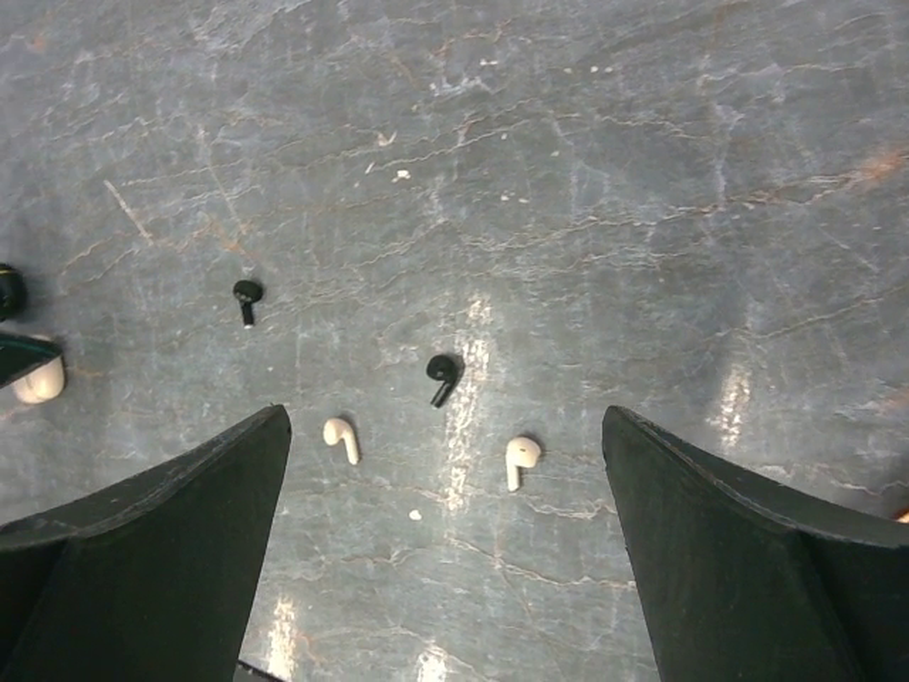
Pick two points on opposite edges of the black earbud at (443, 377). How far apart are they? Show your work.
True size ≈ 2.8 cm
Edges: (443, 355), (443, 404)
Apparent size = 404 − 355 = 49 px
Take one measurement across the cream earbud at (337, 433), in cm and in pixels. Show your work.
True size ≈ 2.6 cm
Edges: (325, 423), (358, 450)
Apparent size = √((358 − 325)² + (450 − 423)²) = 43 px
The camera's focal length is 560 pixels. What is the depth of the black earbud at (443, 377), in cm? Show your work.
Distance from the camera = focal length × true size / apparent size = 560 × 2.8 / 49 = 32.0 cm
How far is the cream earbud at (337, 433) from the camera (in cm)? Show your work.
Distance from the camera = focal length × true size / apparent size = 560 × 2.6 / 43 = 33.9 cm
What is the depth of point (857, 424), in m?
0.25
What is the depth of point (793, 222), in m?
0.25
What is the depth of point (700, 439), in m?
0.27
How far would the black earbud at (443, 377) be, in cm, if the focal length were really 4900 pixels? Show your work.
Distance from the camera = focal length × true size / apparent size = 4900 × 2.8 / 49 = 280.0 cm
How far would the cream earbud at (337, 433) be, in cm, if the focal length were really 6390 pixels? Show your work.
Distance from the camera = focal length × true size / apparent size = 6390 × 2.6 / 43 = 386.4 cm
